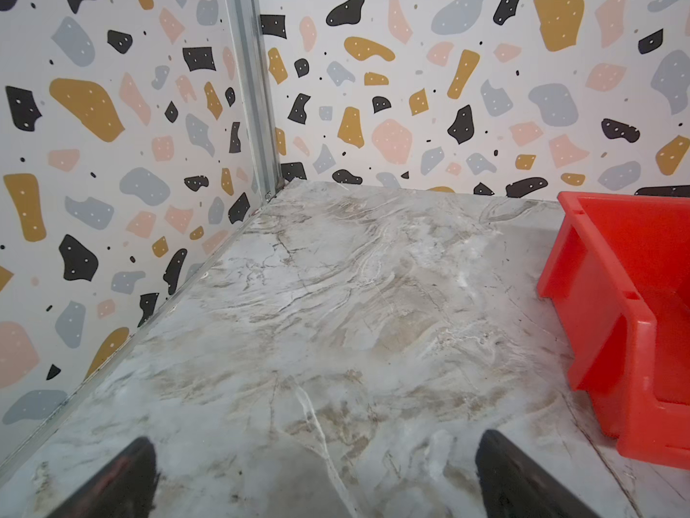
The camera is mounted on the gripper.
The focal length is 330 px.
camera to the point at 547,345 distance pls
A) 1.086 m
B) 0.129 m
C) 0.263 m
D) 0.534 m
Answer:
C)
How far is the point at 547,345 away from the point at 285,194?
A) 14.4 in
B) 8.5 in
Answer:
A)
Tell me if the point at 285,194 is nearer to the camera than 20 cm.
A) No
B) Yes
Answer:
A)
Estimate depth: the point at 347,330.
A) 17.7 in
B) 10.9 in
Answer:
B)
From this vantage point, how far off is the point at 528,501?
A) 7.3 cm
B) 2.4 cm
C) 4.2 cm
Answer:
A)
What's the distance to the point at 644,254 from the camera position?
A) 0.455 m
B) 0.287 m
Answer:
B)
